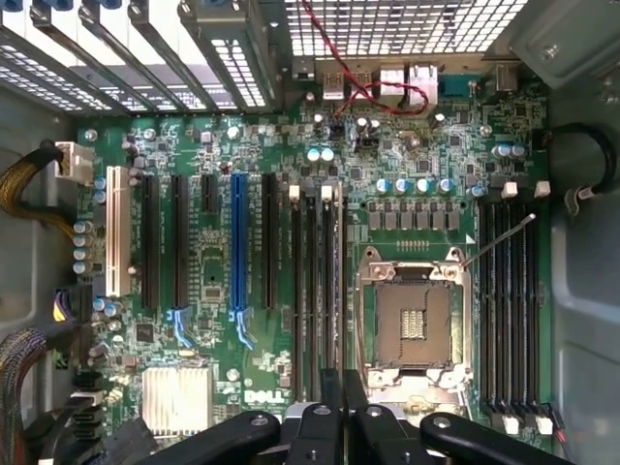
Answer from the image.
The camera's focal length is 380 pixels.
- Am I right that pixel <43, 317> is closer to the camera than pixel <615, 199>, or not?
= no
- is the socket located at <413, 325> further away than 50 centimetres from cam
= no
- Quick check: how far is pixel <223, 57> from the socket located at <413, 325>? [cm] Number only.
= 19.6
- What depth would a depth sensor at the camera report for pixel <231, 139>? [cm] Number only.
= 26.2
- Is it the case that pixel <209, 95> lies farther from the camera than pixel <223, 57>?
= yes
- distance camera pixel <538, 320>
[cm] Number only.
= 24.8
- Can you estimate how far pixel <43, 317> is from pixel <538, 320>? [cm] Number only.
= 32.0
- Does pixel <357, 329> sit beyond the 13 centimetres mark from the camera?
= yes
